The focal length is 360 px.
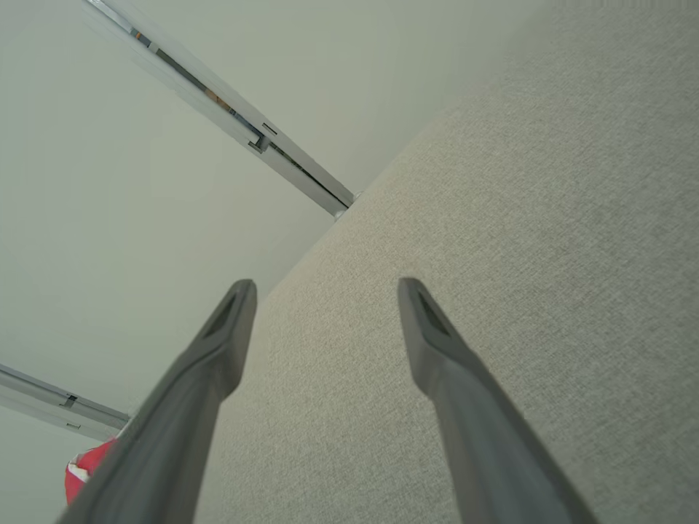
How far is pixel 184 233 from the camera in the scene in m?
0.848

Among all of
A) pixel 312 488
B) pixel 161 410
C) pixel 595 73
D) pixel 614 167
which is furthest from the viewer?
pixel 595 73

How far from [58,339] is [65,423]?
239 millimetres

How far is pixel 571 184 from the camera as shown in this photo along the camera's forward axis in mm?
249

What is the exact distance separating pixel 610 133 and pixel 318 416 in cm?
29.5

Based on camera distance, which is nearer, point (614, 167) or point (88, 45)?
point (614, 167)

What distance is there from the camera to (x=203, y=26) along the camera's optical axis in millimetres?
647

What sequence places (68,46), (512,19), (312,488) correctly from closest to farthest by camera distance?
(312,488), (68,46), (512,19)

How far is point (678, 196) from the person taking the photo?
0.647 ft

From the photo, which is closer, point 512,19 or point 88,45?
point 88,45

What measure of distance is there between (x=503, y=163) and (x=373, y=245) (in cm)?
14.1

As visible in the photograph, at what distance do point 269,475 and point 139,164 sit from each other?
2.351 feet

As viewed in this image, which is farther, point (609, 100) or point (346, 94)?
point (346, 94)

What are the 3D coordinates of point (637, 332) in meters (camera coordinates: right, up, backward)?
(0.136, -0.033, -0.181)

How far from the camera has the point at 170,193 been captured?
2.603 feet

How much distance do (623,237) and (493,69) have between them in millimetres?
302

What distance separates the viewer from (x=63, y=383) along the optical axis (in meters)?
1.022

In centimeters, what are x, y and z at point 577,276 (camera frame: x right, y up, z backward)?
(12.7, -0.8, -21.3)

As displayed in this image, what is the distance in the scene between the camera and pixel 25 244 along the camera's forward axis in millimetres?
790

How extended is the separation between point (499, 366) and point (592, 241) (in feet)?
0.293

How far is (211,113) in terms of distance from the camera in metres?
0.726

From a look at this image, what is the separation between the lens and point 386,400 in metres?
0.258

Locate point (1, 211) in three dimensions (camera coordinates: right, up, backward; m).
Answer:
(-0.804, 0.118, -0.740)
